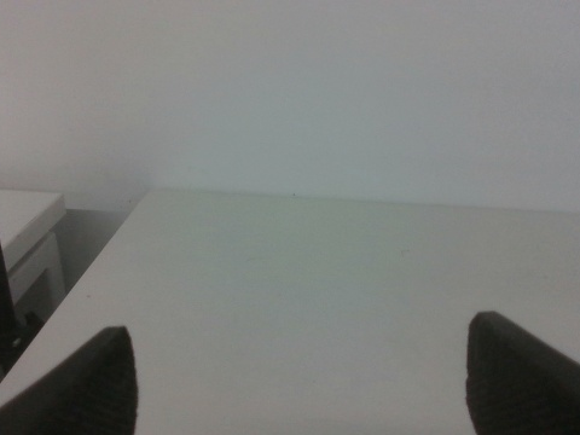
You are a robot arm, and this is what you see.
What's the depth to point (28, 285)? Give it in centimetres. Format: JSON
=> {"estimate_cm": 60.2}
In this picture, how far from the camera is point (32, 52)? Give it in centimetres. Format: JSON
=> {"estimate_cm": 62.2}
Work out which of point (450, 320) and point (518, 155) is closer to the camera. Format: JSON
=> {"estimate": "point (450, 320)"}
From this vantage point, how far off is point (230, 387)? Give it in centimetres. Format: JSON
=> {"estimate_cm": 37.1}
